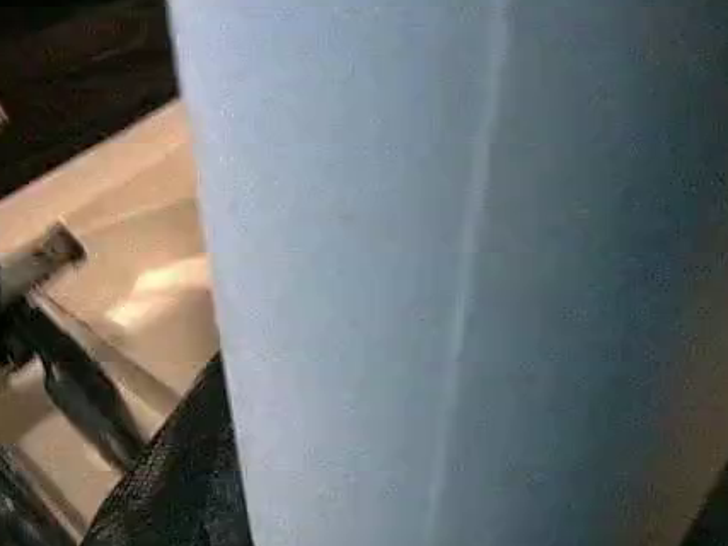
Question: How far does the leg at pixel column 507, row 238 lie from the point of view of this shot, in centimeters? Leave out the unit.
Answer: 4.3

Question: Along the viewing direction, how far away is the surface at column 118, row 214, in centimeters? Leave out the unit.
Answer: 38.0

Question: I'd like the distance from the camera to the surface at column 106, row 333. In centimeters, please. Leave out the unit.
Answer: 31.9

